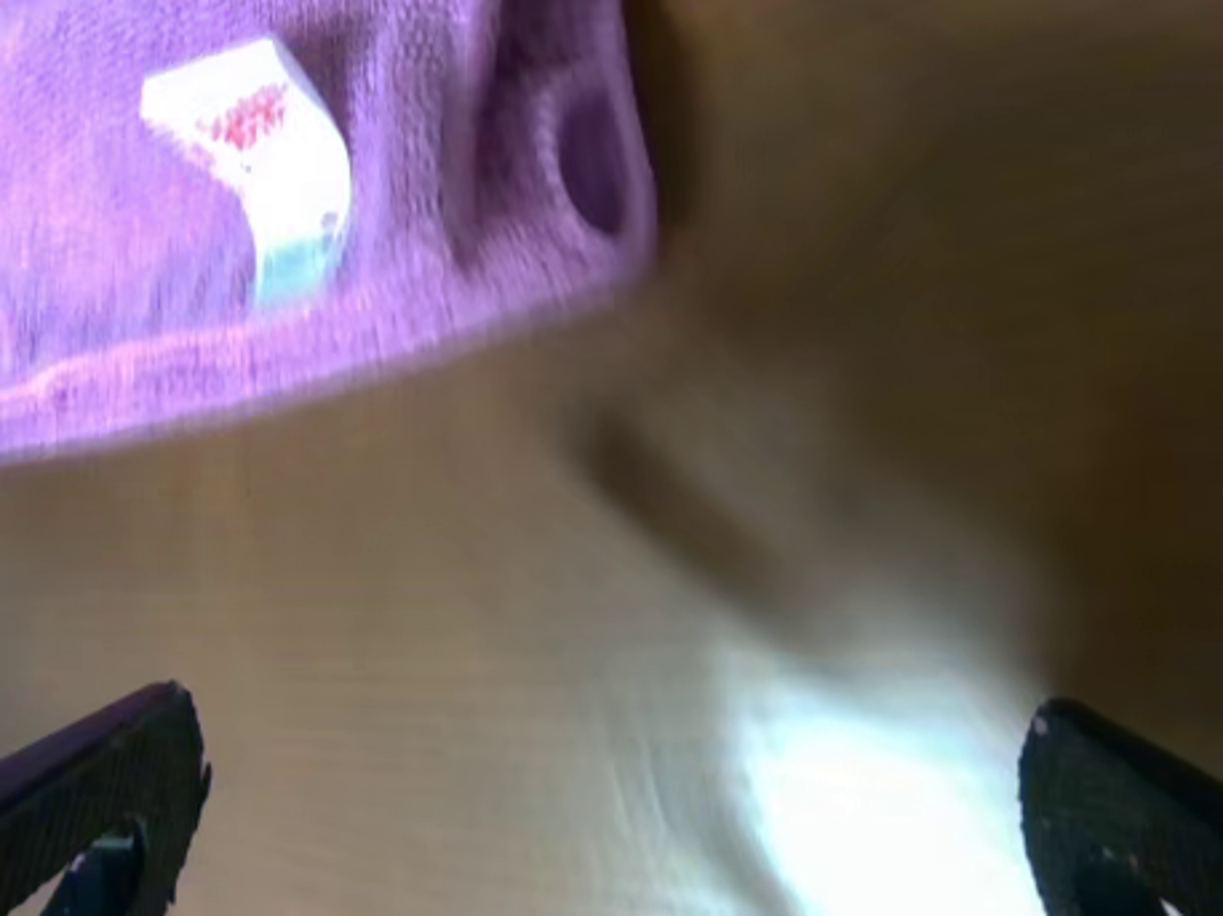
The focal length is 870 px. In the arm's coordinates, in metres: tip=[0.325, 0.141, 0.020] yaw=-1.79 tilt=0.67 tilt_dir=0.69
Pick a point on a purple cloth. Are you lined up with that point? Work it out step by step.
Purple cloth: pixel (6, 247)
Going straight down, the gripper lands at: (734, 679)
Gap right in the picture ~ -0.169 m
Gap up in the picture ~ 0.075 m
Picture right, in the arm's axes = (cos(yaw), sin(yaw)) = (cos(-1.79), sin(-1.79)) = (-0.217, -0.976)
Picture up, in the arm's axes = (-sin(yaw), cos(yaw)) = (0.976, -0.217)
Move = gap right * picture right + gap up * picture up = -0.169 * (-0.217, -0.976) + 0.075 * (0.976, -0.217) = (0.110, 0.149) m
Target = tip + move = (0.325, 0.141) + (0.110, 0.149) = (0.435, 0.290) m
Distance to move = sqrt(0.110**2 + 0.149**2) = 0.185 m
Lined up (within 0.02 m)? 0.185 >= 0.02, so no
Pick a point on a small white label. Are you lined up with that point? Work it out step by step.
Small white label: pixel (236, 105)
Going straight down, the gripper lands at: (734, 679)
Gap right in the picture ~ -0.068 m
Gap up in the picture ~ 0.084 m
Picture right, in the arm's axes = (cos(yaw), sin(yaw)) = (cos(-1.79), sin(-1.79)) = (-0.217, -0.976)
Picture up, in the arm's axes = (-sin(yaw), cos(yaw)) = (0.976, -0.217)
Move = gap right * picture right + gap up * picture up = -0.068 * (-0.217, -0.976) + 0.084 * (0.976, -0.217) = (0.097, 0.048) m
Target = tip + move = (0.325, 0.141) + (0.097, 0.048) = (0.422, 0.189) m
Distance to move = sqrt(0.097**2 + 0.048**2) = 0.108 m
Lined up (within 0.02 m)? 0.108 >= 0.02, so no
